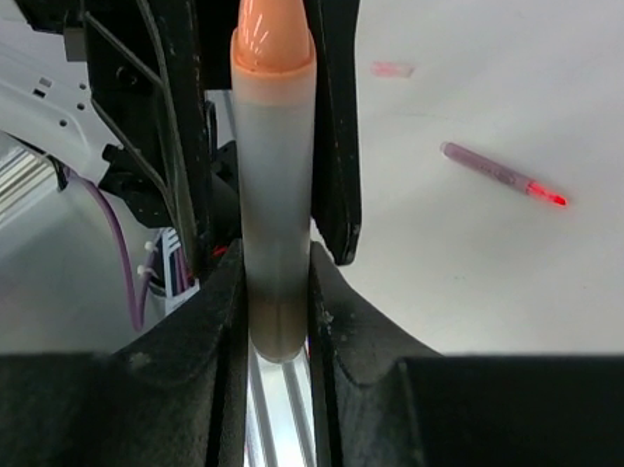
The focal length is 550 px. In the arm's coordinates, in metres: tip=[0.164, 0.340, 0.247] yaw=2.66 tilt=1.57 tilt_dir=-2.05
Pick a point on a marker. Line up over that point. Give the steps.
Marker: pixel (459, 153)
Going straight down, the gripper lands at: (507, 449)
Offset right in the image ≈ 0.020 m, after correcting for the viewing angle (in raw pixels, the point is left of the landing spot)
Offset up in the image ≈ 0.209 m
Image right, in the arm's axes = (cos(yaw), sin(yaw)) = (cos(2.66), sin(2.66)) = (-0.886, 0.463)
Image up, in the arm's axes = (-sin(yaw), cos(yaw)) = (-0.463, -0.886)
Move = offset right × image right + offset up × image up = 0.020 × (-0.886, 0.463) + 0.209 × (-0.463, -0.886) = (-0.114, -0.176) m
Target = tip + move = (0.164, 0.340) + (-0.114, -0.176) = (0.050, 0.164) m
Length of the move = √((-0.114)² + (-0.176)²) = 0.210 m
Lined up before the move (within 0.02 m)? 0.210 ≥ 0.02, so no
